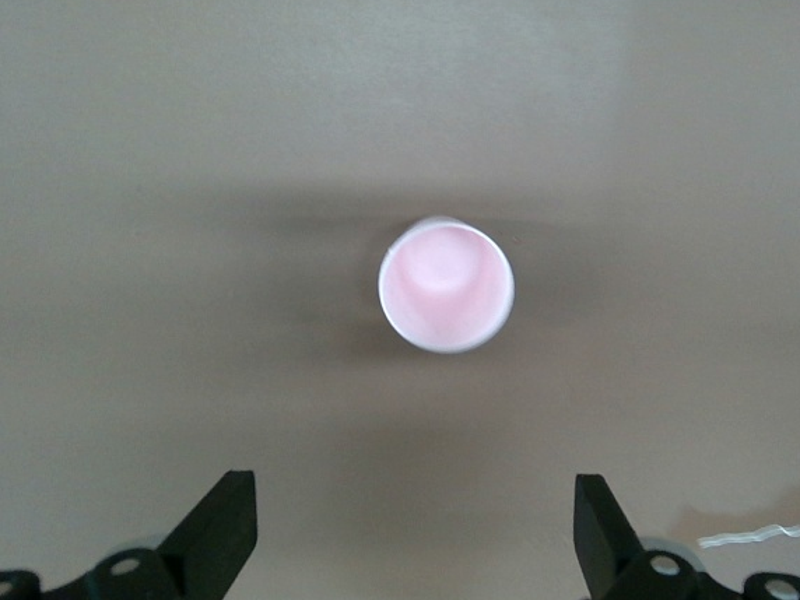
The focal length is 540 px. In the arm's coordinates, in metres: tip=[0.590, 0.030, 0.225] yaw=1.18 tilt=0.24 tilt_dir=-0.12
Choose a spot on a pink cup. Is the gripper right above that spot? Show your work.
Pink cup: at (445, 276)
Going straight down, the gripper lands at: (415, 275)
Offset right in the image ≈ 0.021 m
Offset up in the image ≈ -0.003 m
Image right, in the arm's axes = (cos(yaw), sin(yaw)) = (cos(1.18), sin(1.18)) = (0.381, 0.925)
Image up, in the arm's axes = (-sin(yaw), cos(yaw)) = (-0.925, 0.381)
Move = offset right × image right + offset up × image up = 0.021 × (0.381, 0.925) + (-0.003) × (-0.925, 0.381) = (0.011, 0.018) m
Goal = tip + move = (0.590, 0.030) + (0.011, 0.018) = (0.601, 0.048) m
Length of the move = √(0.011² + 0.018²) = 0.021 m
Lined up (within 0.02 m)? 0.021 ≥ 0.02, so no
